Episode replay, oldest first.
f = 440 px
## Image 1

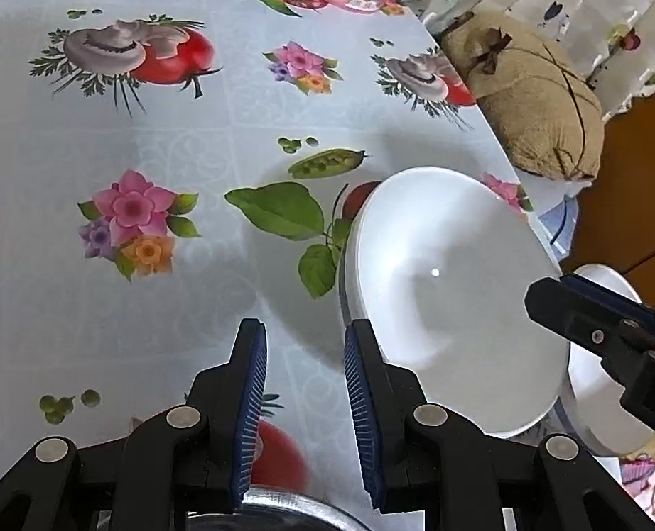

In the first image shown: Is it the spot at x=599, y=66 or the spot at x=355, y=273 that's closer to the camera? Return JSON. {"result": "spot at x=355, y=273"}
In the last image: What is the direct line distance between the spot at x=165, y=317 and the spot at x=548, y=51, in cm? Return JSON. {"result_cm": 67.3}
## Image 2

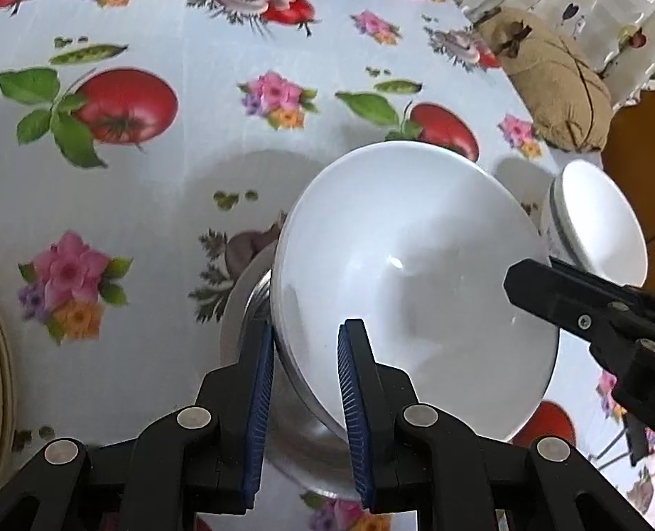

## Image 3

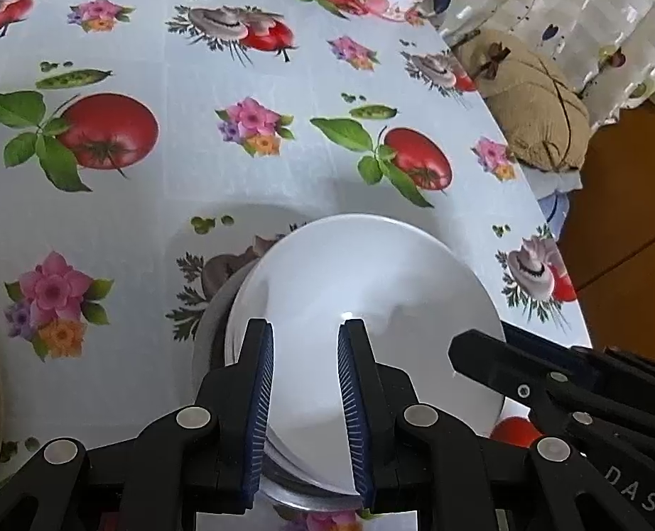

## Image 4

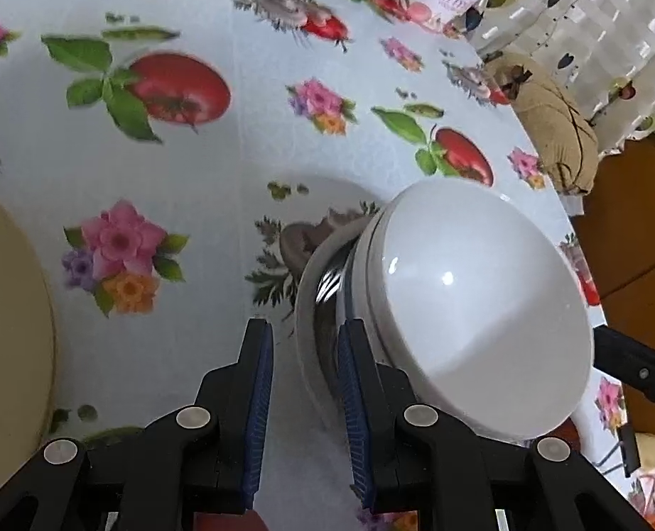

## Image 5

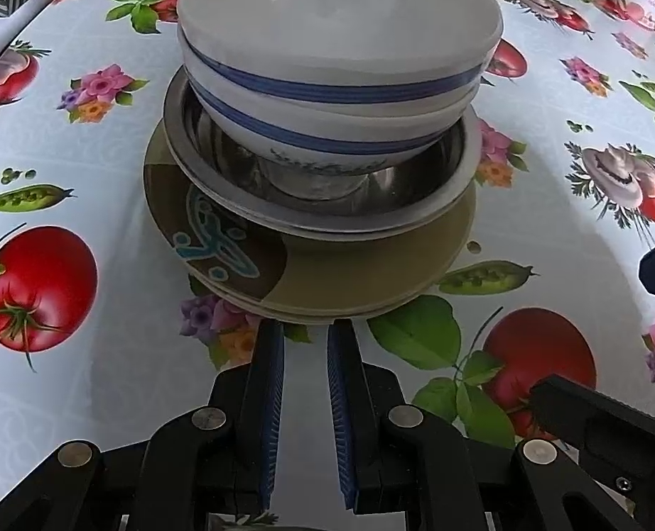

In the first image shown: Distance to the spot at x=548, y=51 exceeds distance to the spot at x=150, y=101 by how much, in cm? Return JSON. {"result_cm": 34.3}
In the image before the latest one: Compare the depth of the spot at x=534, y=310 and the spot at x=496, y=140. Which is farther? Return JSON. {"result": "spot at x=496, y=140"}
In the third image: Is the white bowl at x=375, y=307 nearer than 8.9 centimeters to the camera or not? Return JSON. {"result": false}
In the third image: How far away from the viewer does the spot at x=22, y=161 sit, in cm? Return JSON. {"result_cm": 20.9}
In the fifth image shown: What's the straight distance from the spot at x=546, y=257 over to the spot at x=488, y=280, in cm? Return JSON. {"result_cm": 4.3}
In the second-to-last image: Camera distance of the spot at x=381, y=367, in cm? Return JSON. {"result_cm": 9.9}
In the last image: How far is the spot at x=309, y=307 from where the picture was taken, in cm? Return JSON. {"result_cm": 15.3}
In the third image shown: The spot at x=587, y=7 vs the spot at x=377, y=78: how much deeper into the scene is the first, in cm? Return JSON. {"result_cm": 28.3}
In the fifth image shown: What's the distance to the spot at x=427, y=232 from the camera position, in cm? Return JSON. {"result_cm": 17.5}
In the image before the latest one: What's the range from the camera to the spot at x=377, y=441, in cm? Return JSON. {"result_cm": 7.7}
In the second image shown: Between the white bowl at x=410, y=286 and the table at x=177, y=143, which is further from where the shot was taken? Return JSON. {"result": "table"}
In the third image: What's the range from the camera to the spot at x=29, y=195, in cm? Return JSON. {"result_cm": 20.3}
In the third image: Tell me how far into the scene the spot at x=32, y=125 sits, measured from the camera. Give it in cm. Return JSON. {"result_cm": 22.0}
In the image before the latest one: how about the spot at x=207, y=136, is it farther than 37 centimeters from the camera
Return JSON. {"result": false}
